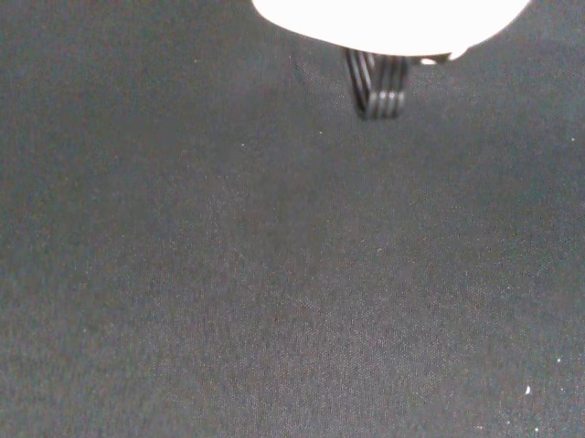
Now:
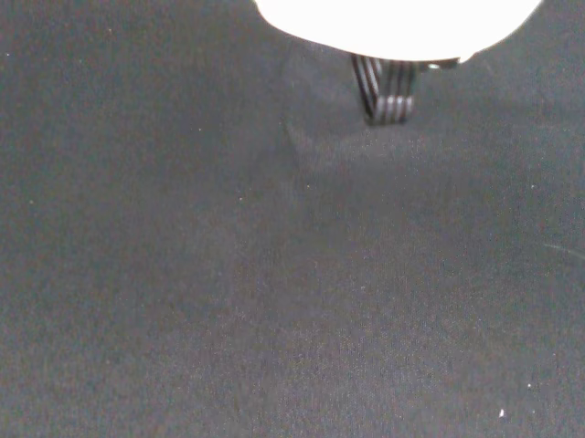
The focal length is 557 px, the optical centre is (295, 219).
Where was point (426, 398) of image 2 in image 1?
[446, 373]
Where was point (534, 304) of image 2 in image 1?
[568, 271]
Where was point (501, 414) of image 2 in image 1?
[527, 392]
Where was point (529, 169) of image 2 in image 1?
[570, 120]
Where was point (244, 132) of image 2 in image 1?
[247, 67]
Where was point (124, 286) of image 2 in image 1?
[104, 243]
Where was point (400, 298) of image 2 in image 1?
[421, 263]
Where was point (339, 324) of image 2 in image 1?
[352, 290]
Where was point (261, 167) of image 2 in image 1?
[267, 109]
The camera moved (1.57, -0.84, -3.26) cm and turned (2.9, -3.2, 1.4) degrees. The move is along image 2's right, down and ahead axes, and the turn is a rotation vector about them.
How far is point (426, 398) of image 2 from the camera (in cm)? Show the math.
Match in image 1: (446, 373)
Lens distortion: small
With the camera's turn undone = (446, 373) rotated by (-2.9, 3.2, -1.4) degrees = (487, 403)
Shift in x = 487 - 426 = 61 px
Pixels from centre = 487 - 295 = 192 px
Depth = (focal length × move right - pixels from centre × move ahead) / shift = (557 × 1.57 - 192 × (-3.26)) / 61 = (874.49 - (-625.92)) / 61 = 1500.41 / 61 = 24.6 cm
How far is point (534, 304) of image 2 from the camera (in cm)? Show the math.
Match in image 1: (568, 271)
Lens distortion: small
With the camera's turn undone = (568, 271) rotated by (-2.9, 3.2, -1.4) degrees = (611, 294)
Shift in x = 611 - 534 = 77 px
Pixels from centre = 611 - 295 = 316 px
Depth = (focal length × move right - pixels from centre × move ahead) / shift = (557 × 1.57 - 316 × (-3.26)) / 77 = (874.49 - (-1030.16)) / 77 = 1904.65 / 77 = 24.7 cm
